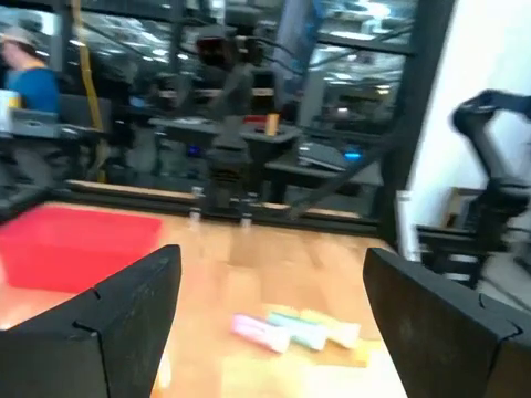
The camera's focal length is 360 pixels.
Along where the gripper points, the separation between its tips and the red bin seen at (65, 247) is 268 mm.
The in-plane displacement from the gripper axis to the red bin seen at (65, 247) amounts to 213 mm left and 132 mm down.
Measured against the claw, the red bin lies left.
